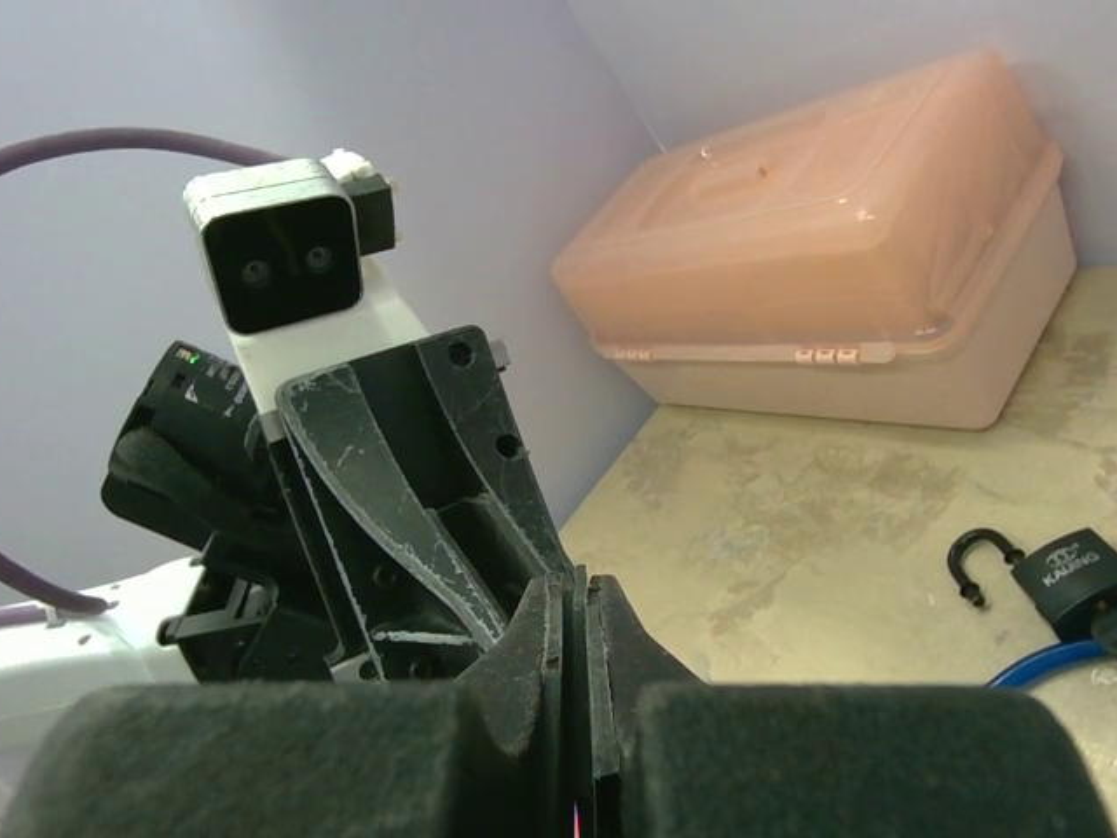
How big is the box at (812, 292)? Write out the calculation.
Physical size ≈ 41.0 cm
Edge pixels: (611, 358), (1063, 212)
Size in the image = sqrt((1063 - 611)^2 + (358 - 212)^2) = 475 px
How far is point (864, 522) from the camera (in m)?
0.583
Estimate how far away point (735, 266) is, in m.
0.575
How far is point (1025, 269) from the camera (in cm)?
54.7
